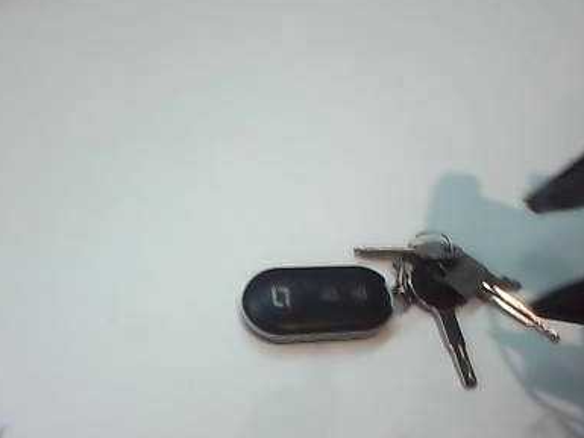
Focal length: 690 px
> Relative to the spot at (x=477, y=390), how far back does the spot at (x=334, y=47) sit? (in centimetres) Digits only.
13.8
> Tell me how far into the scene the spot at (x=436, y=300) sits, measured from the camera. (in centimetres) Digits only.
32.1
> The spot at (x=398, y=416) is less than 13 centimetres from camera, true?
no
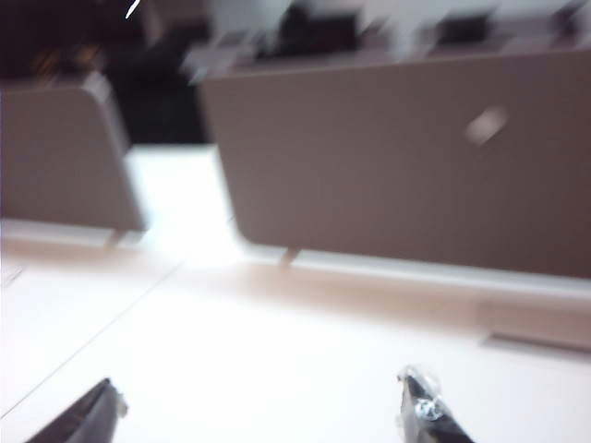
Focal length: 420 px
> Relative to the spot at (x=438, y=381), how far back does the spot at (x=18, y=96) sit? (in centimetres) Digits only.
31.3
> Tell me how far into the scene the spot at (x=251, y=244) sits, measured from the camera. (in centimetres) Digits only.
76.1
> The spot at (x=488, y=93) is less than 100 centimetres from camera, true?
yes
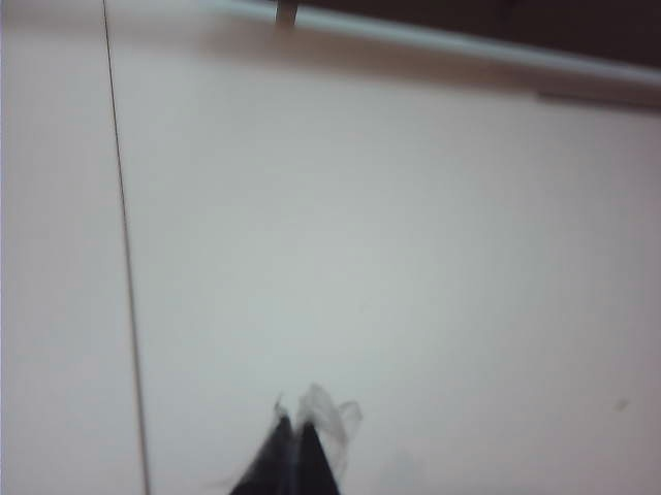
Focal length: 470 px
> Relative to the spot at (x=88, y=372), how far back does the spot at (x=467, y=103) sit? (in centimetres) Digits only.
34.7
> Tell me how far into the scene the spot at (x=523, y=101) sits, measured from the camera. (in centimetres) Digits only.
60.4
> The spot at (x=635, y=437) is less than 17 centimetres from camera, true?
no
